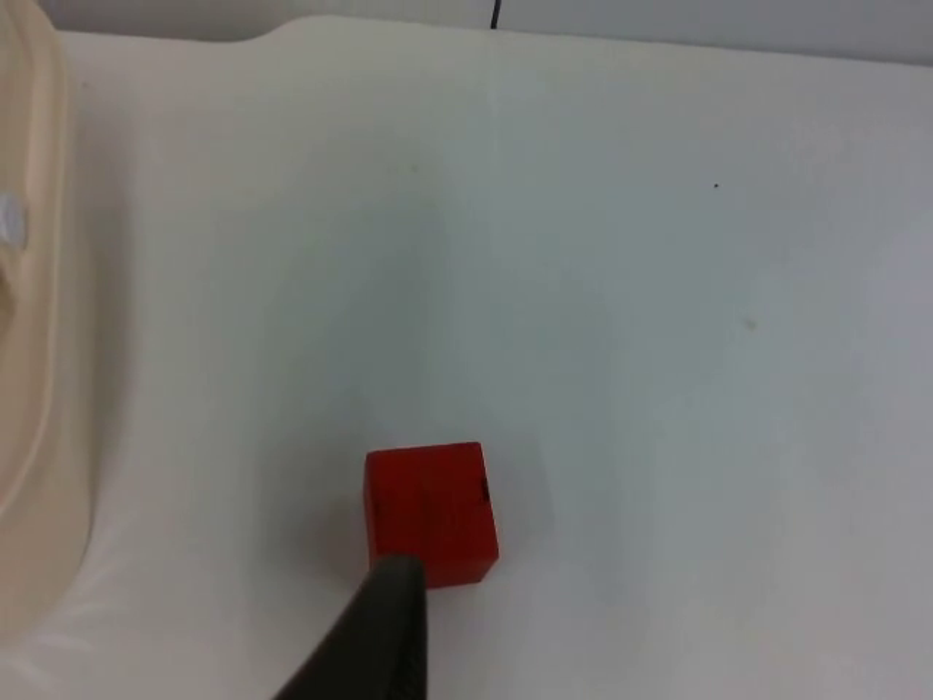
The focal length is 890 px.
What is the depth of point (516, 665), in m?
0.38
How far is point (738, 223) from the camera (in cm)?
51.3
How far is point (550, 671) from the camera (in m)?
0.39
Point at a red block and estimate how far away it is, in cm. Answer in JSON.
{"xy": [429, 509], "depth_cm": 35.7}
